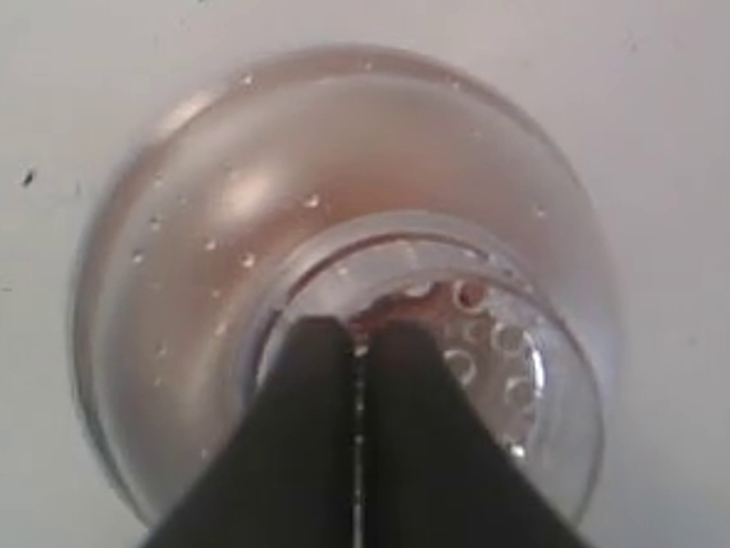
Guess how far the surface at (706, 297) is from the lens. Reply in plain English.
I'd say 34.9cm.
Can you tell me whether the surface at (213, 541) or the surface at (652, 509) is closer to the camera? Reply in plain English.
It's the surface at (213, 541).
What's the distance from my viewpoint to the surface at (3, 472)? Reply in plain English.
Close to 34.8cm.
